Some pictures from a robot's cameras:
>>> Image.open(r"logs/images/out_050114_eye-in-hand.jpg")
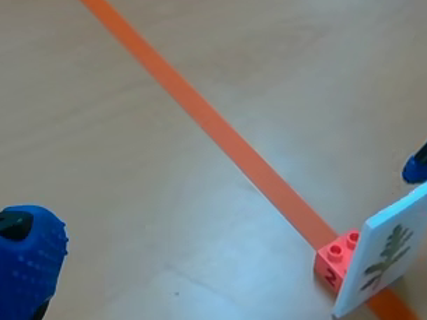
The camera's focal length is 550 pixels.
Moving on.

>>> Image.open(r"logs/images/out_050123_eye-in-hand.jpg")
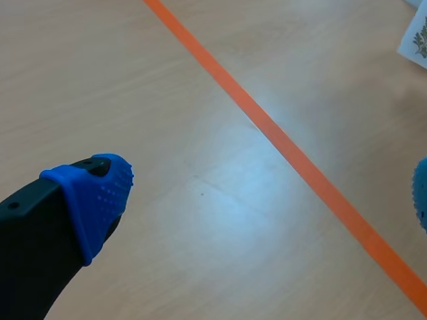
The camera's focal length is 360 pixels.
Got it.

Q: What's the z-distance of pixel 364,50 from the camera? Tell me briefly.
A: 440 mm.
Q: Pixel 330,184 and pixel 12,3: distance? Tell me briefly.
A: Looks like 491 mm.
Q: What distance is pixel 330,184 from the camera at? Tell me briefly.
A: Close to 333 mm.
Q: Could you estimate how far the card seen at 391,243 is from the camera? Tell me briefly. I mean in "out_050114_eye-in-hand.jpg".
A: Approximately 280 mm.
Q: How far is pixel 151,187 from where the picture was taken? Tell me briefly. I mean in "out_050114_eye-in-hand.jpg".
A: Looks like 383 mm.
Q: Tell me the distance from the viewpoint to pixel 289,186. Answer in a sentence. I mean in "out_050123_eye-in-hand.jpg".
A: I'd say 332 mm.
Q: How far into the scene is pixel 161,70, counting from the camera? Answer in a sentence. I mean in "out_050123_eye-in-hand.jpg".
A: It's roughly 427 mm from the lens.
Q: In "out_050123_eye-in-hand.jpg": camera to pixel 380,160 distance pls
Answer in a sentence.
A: That's 345 mm.
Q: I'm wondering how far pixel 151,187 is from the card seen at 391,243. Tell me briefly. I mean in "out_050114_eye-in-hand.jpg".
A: Around 171 mm.
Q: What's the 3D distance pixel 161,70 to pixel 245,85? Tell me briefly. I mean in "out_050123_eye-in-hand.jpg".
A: Just about 102 mm.
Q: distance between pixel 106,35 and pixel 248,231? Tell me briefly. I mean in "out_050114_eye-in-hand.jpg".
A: Straight line: 241 mm.
